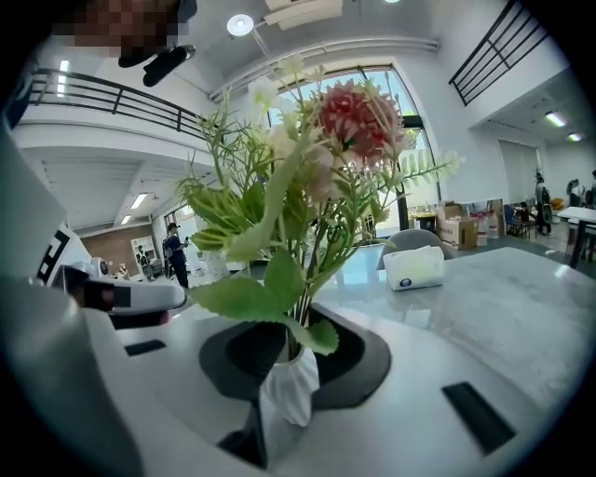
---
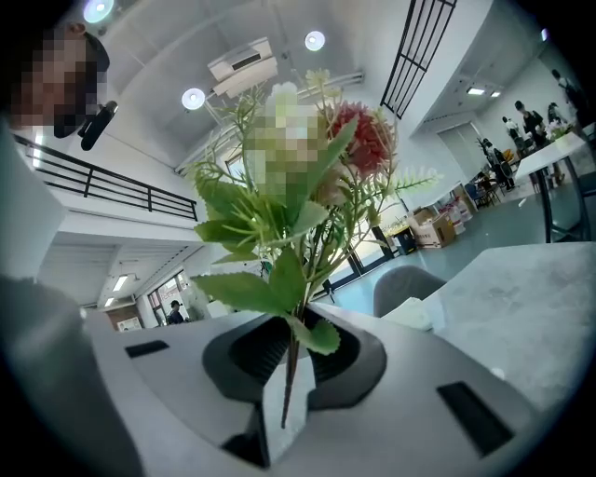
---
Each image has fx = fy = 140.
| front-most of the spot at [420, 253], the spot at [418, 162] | The spot at [420, 253]. |
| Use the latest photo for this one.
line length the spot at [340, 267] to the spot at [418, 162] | 332 cm. |
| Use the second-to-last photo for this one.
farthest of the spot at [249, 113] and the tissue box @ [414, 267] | The spot at [249, 113]. |
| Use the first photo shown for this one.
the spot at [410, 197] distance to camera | 252 cm. |
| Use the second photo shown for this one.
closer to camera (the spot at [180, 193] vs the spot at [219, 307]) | The spot at [219, 307]. |
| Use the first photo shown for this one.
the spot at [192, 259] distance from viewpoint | 427 cm. |
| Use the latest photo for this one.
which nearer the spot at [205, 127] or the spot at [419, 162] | The spot at [419, 162]. |
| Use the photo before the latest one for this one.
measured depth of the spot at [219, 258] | 356 cm. |
